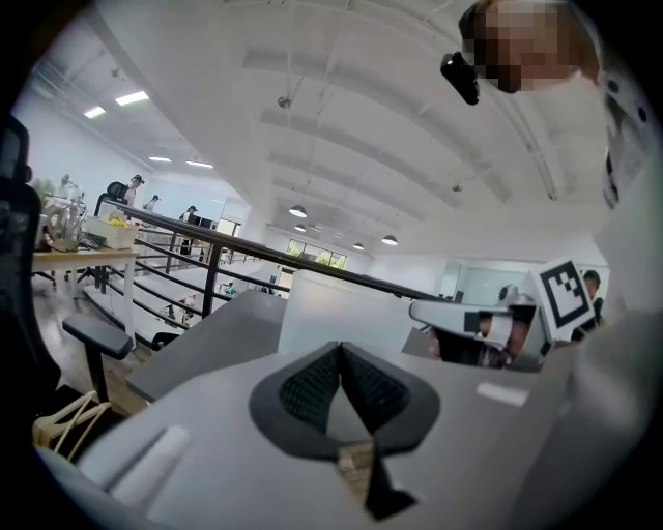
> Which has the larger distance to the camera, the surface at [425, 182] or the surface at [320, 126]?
surface at [425, 182]
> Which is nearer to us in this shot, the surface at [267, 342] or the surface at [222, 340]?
surface at [222, 340]
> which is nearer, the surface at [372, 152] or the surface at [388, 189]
surface at [372, 152]
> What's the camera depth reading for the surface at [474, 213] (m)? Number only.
3.44
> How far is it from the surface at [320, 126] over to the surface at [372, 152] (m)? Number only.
1.26
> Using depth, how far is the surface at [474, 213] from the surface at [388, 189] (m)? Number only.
2.62
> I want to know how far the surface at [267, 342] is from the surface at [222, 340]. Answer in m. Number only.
0.14
